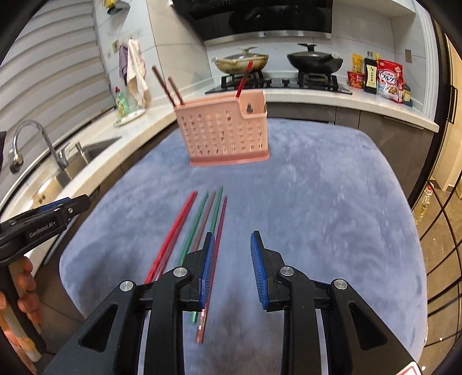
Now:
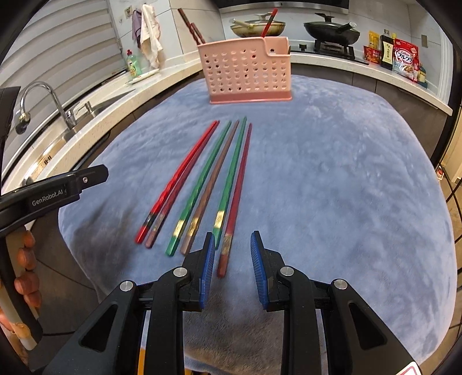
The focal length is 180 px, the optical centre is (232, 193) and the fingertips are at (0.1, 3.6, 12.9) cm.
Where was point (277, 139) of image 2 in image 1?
[250, 215]
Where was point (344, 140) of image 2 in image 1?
[315, 210]
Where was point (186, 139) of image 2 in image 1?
[168, 212]
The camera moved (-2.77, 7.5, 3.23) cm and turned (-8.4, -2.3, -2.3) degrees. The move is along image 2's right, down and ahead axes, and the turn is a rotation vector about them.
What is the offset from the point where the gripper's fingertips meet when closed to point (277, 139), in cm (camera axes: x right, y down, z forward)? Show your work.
In image 1: (250, 215)
Lens distortion: too large to triangulate
Depth ≈ 24.9 cm
Right of the camera ≈ 6.6 cm
Down from the camera ≈ -8.0 cm
Offset = (right, down, depth) - fingertips = (6.6, -8.0, 24.9) - (0.1, 3.6, 12.9) = (6.5, -11.6, 12.0) cm
Between the fingers? no
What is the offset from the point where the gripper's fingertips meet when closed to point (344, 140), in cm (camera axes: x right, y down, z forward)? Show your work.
In image 1: (315, 210)
Lens distortion: too large to triangulate
Depth ≈ 22.8 cm
Right of the camera ≈ 17.2 cm
Down from the camera ≈ -8.1 cm
Offset = (right, down, depth) - fingertips = (17.2, -8.1, 22.8) - (0.1, 3.6, 12.9) = (17.1, -11.7, 9.9) cm
Between the fingers? no
